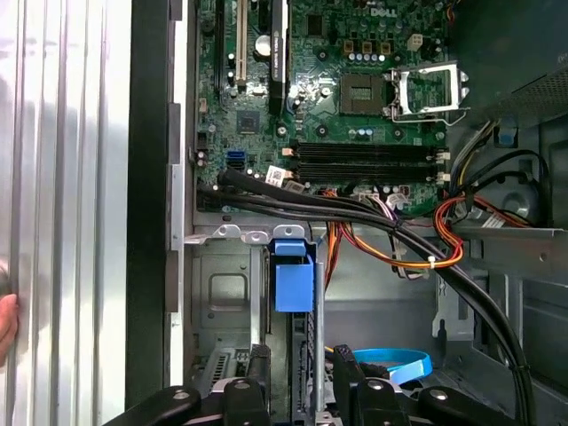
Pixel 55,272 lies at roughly 34 centimeters from the camera.
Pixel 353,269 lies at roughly 35 centimeters from the camera.
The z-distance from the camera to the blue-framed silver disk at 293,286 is 19 centimeters.
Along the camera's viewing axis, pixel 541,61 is 24 centimeters out.
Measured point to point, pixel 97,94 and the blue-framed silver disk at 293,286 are 29 centimeters apart.
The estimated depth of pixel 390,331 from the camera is 36 centimeters.
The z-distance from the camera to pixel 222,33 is 33 centimeters.
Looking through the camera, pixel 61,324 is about 34 centimeters away.
